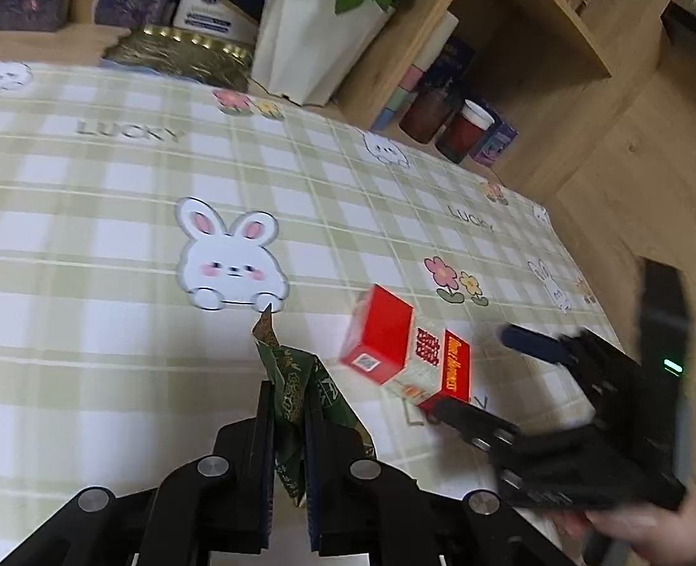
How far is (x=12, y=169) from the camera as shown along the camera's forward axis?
0.18 m

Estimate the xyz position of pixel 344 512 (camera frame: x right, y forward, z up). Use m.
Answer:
(0.001, 0.065, -0.043)

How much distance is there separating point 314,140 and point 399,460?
32.8 cm

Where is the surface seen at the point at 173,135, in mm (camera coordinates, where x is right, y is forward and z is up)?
(-144, 290, 128)

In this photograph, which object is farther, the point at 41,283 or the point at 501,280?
the point at 501,280

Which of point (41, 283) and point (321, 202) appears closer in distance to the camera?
point (41, 283)

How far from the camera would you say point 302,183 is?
1.102 ft

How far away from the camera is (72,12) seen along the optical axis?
38.9 centimetres

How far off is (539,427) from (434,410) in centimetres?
16.2

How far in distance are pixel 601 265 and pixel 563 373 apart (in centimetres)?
45.2

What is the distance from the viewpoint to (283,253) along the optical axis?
10.53 inches

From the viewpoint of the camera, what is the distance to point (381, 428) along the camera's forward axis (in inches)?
8.67

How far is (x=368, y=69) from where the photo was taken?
516 mm

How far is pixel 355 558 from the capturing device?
161mm

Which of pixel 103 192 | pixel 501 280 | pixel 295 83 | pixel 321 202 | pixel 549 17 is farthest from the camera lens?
pixel 549 17

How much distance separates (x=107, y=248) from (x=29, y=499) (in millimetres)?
146

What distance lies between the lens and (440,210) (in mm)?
453

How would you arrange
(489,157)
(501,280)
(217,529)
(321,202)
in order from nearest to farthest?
(217,529) < (321,202) < (501,280) < (489,157)

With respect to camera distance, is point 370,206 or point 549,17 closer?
point 370,206

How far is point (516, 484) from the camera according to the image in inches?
6.23

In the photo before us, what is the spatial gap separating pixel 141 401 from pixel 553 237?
2.511ft

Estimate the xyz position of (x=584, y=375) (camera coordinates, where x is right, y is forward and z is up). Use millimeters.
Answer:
(161, 221, -59)

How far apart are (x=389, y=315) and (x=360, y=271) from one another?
6.3 cm
